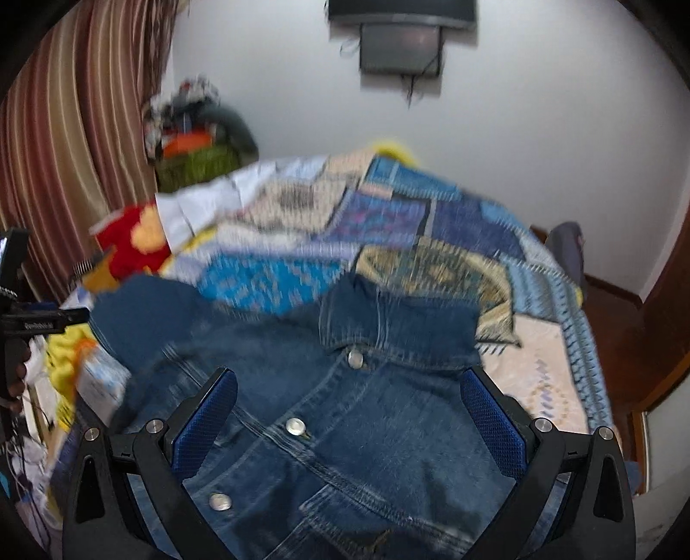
Q1. The patchwork quilt at x=431, y=224 and pixel x=161, y=402: which of them is farther from the lens?
A1. the patchwork quilt at x=431, y=224

Q2. Quick check: how far is pixel x=446, y=137 from the bed at x=556, y=366? Roughly is fine.
A2. approximately 129 cm

Q3. Figure out whether the bed at x=556, y=366 or pixel x=246, y=250 is nearer the camera.
A3. the bed at x=556, y=366

Q4. How much distance lies between pixel x=195, y=463 and the patchwork quilt at x=431, y=224, point to point? Roughly is fine.
A4. approximately 50 cm

Q5. How far is pixel x=446, y=137 from where the picture was taken? Roughly is fine.
A5. approximately 114 cm

Q6. Estimate how far from the lens pixel x=257, y=123 is. Roughly is fine.
A6. approximately 138 cm

